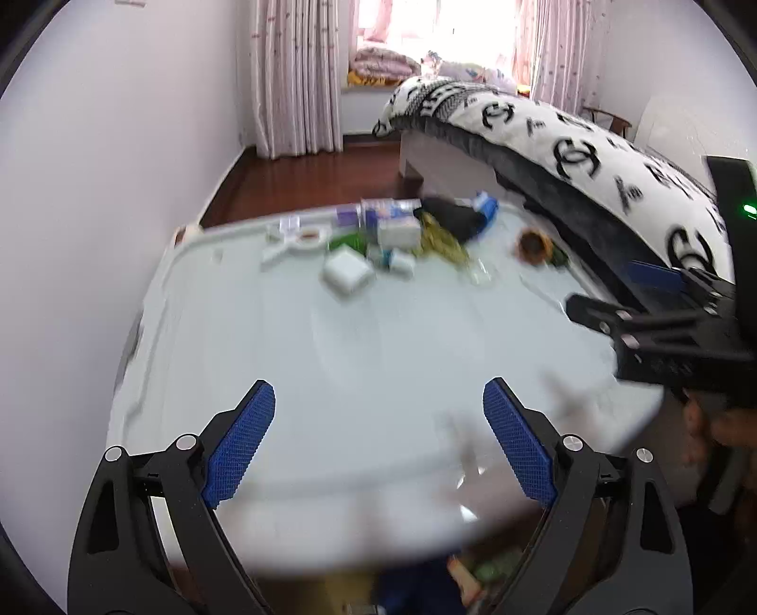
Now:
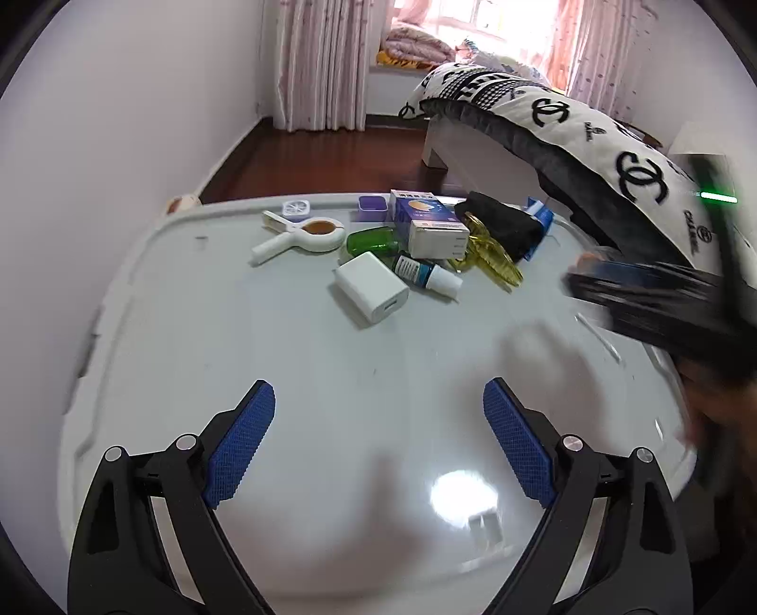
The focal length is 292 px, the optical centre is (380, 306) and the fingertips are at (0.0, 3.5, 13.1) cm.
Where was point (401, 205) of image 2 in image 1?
[370, 212]
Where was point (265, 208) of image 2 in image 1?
[263, 226]
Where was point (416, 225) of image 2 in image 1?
[380, 226]
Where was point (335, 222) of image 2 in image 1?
[319, 230]
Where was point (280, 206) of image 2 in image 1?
[276, 223]
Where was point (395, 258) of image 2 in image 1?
[366, 252]
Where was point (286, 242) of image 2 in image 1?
[284, 249]
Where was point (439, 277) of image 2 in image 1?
[396, 262]
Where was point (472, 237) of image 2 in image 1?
[426, 231]
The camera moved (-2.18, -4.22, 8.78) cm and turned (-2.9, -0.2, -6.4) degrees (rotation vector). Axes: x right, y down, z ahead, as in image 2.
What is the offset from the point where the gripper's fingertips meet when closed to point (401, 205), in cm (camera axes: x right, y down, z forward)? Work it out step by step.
In image 1: (370, 212)
Lens distortion: too large to triangulate
Depth: about 28.0 cm
Right of the camera: about 2.1 cm
Down from the camera: about -10.2 cm
From the fingertips = (right, down, depth) - fingertips = (2.1, -10.2, 28.0) - (0.0, 3.5, 13.1) = (2.1, -13.7, 14.9) cm
If I closed now, would that point be between the fingertips? no
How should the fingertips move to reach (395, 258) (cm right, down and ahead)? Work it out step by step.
In image 1: (366, 252)
Lens distortion: small
With the camera's turn undone = (366, 252) rotated by (2.9, 0.2, 6.4) degrees = (374, 235)
Shift in y = 235 - 258 = -23 px
Pixels from centre = 235 - 306 = -71 px
Depth = (focal length * move down - pixels from centre * move ahead) / shift = (292 * (-4.22) - (-71) * 8.78) / (-23) = (-1232.24 - (-623.38)) / (-23) = -608.86 / (-23) = 26.5 cm
Right of the camera = (x - centre x) * depth / focal length = (395 - 380) * 26.5 / 292 = 1.4 cm
Down from the camera = (y - centre y) * depth / focal length = (258 - 306) * 26.5 / 292 = -4.4 cm
From the fingertips = (right, down, depth) - fingertips = (1.4, -4.4, 26.5) - (0.0, 3.5, 13.1) = (1.4, -7.9, 13.4) cm
If I closed now, would that point be between the fingertips? no
